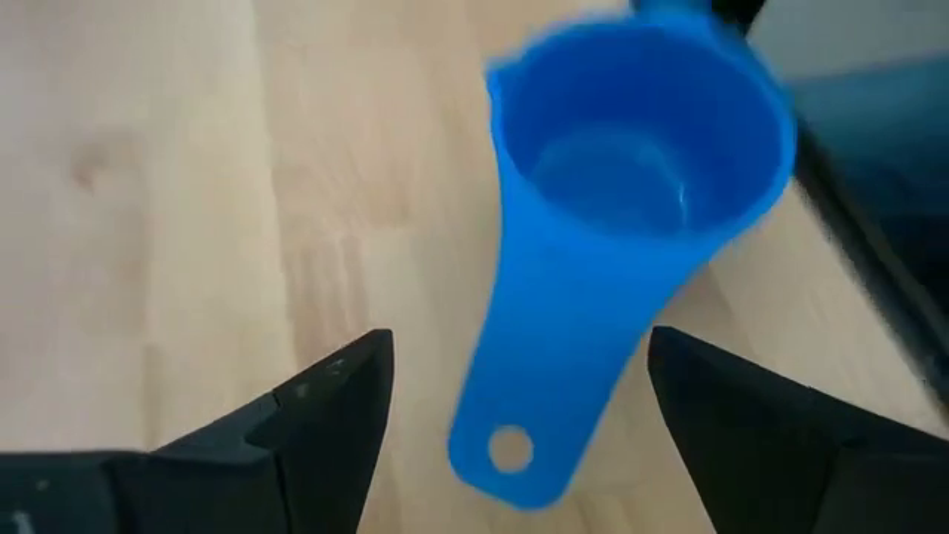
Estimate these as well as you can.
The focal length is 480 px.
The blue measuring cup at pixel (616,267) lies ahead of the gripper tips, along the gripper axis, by 0.009 metres.
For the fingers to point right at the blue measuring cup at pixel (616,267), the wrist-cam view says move up.
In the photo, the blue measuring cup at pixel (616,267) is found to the right of the gripper.
